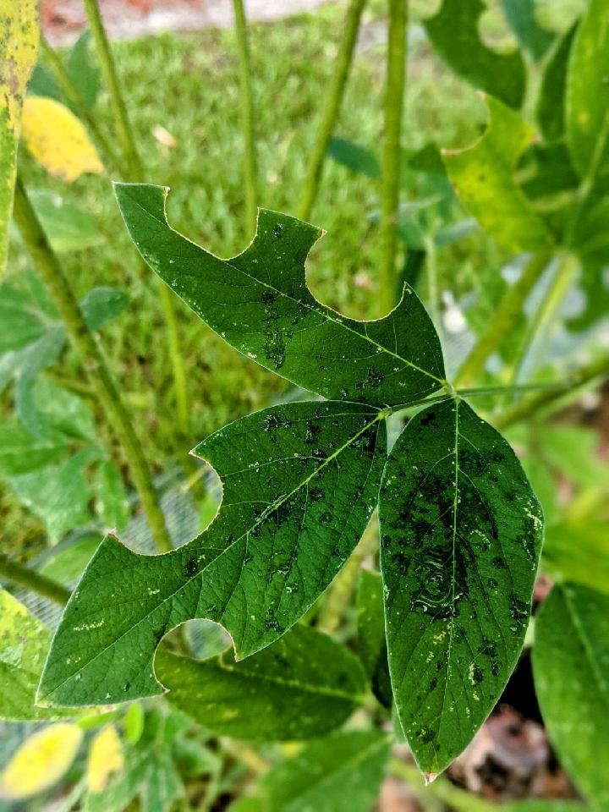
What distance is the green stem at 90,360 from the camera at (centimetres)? 31 centimetres
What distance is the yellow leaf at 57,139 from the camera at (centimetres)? 33 centimetres
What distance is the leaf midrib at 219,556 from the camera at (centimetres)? 22 centimetres
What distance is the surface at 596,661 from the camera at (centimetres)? 32 centimetres
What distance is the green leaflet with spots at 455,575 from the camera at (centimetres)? 22 centimetres
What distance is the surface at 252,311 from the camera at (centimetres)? 22 centimetres
